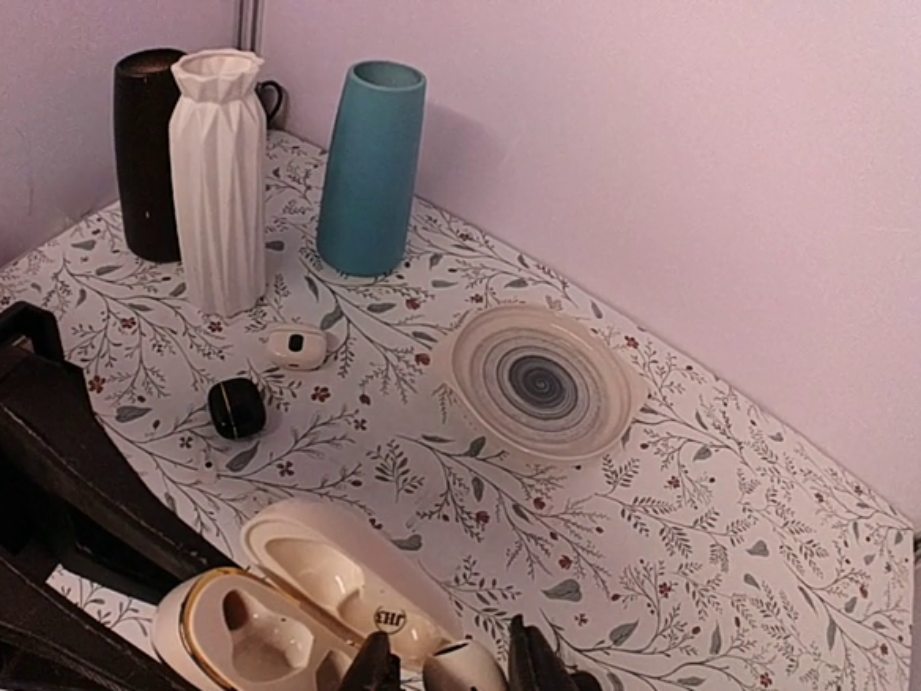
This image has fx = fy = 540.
Prompt: If the gripper slid straight sideways into the white vase at (216, 125), which side of the white vase at (216, 125), as the camera sees it, would take the hit, left or right?
A. right B. left
Response: A

Prompt: If the camera may only move in a straight line, which of the white earbud at (462, 677) or the teal vase at (377, 125) is the shorter trip to bump?
A. the white earbud B. the teal vase
Response: A

Prompt: Does a rightward nudge carry the white vase at (216, 125) away from the centre or toward the centre of the image?
A. away from the centre B. toward the centre
Response: B

Prompt: If the photo is trimmed a little at a time from the bottom, which of the white earbud at (462, 677) or the white vase at (216, 125) gets cut off first?
A. the white vase B. the white earbud
Response: B

Prompt: If the photo is revealed on screen with an upward wipe, which of the teal vase at (377, 125) or the white earbud at (462, 677) shows up first?
A. the white earbud B. the teal vase
Response: A

